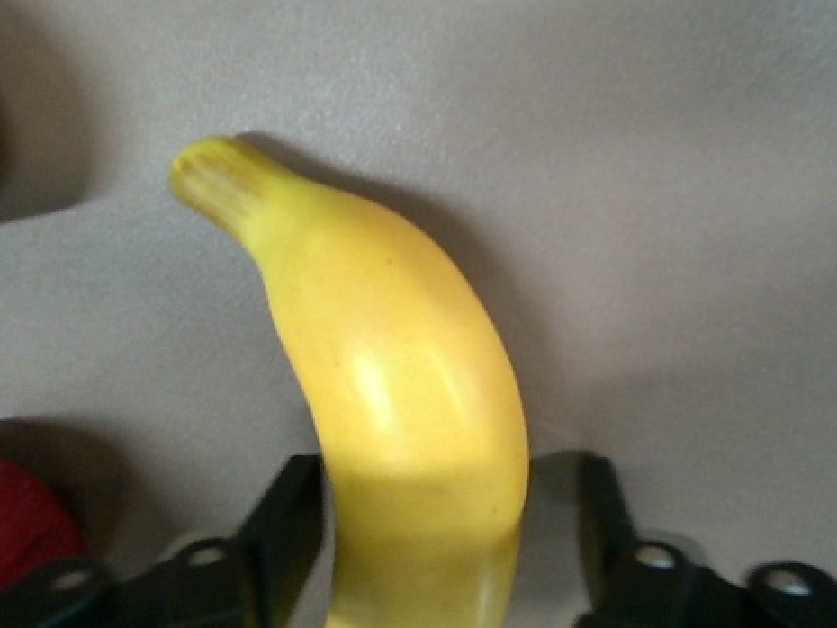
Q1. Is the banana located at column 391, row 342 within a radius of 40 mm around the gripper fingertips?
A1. No

